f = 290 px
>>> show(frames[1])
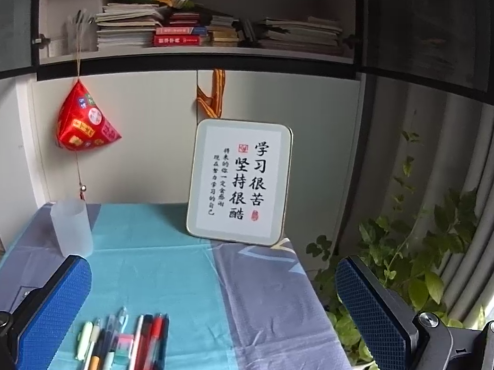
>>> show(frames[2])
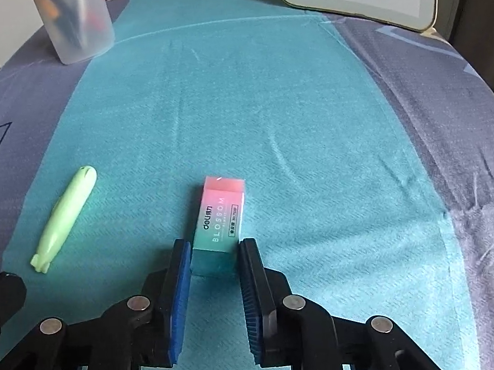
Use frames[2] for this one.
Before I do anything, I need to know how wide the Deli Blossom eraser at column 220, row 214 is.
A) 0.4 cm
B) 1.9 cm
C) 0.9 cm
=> B) 1.9 cm
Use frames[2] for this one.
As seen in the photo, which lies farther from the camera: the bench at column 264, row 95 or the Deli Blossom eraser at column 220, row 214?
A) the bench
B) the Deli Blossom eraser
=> A) the bench
